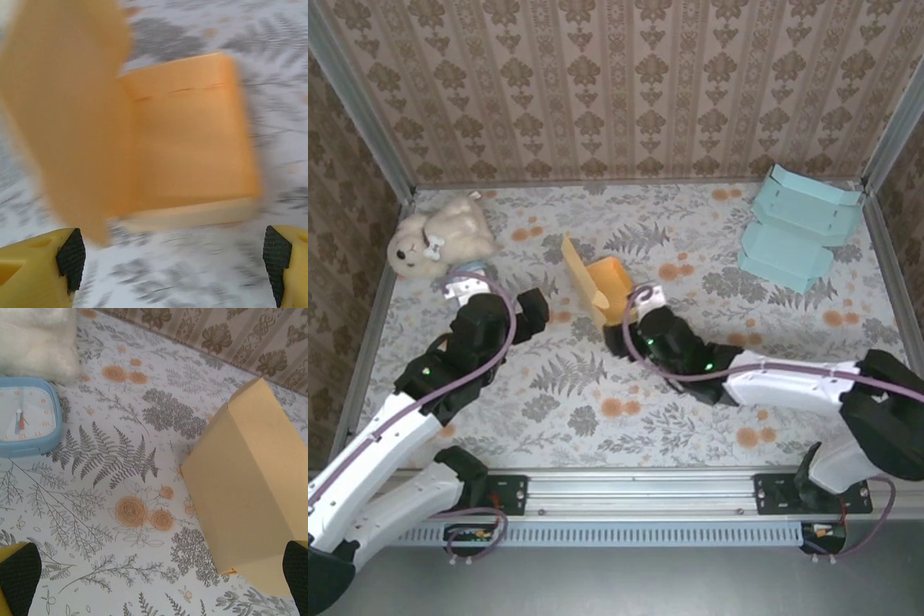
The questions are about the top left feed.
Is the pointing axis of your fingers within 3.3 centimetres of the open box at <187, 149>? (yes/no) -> No
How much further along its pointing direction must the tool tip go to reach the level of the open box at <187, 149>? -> 171 millimetres
